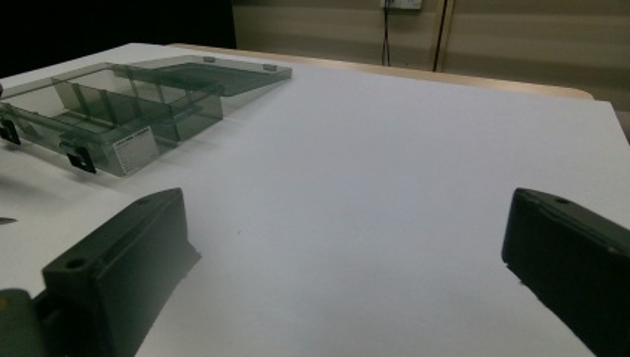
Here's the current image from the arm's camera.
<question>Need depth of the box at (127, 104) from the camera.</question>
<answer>about 12.4 inches</answer>
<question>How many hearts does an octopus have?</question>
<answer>An octopus has three hearts.</answer>
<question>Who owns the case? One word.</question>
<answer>Unknown</answer>
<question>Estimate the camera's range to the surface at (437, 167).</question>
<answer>about 10.1 inches</answer>
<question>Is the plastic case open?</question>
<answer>Yes, the plastic case is open.</answer>
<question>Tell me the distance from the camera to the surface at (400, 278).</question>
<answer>about 6.9 inches</answer>
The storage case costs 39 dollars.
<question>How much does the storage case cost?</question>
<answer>The storage case costs 39 dollars.</answer>
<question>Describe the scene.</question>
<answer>A clear, greenish plastic case with dividers sits on the left of a white tabletop. Two dark gripper fingers reach in from the lower left and right, and a wall with a hanging cable is in the background.</answer>
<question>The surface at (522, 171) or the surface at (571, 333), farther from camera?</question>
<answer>the surface at (522, 171)</answer>
